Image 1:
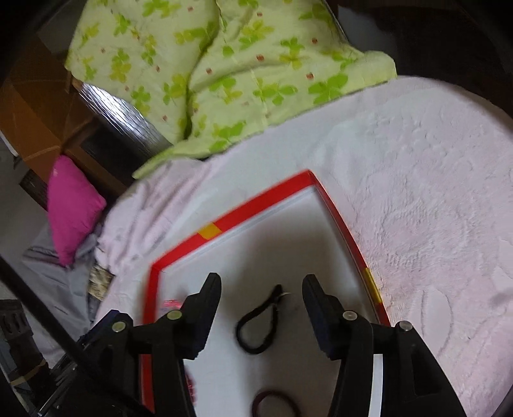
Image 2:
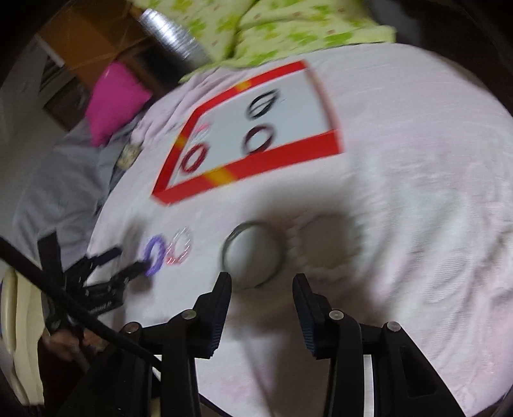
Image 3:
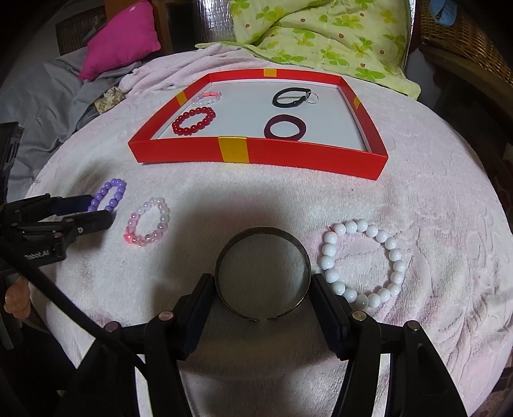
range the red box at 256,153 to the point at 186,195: 7.1cm
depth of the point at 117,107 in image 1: 56.8cm
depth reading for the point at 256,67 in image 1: 40.0cm
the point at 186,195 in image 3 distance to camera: 16.1cm
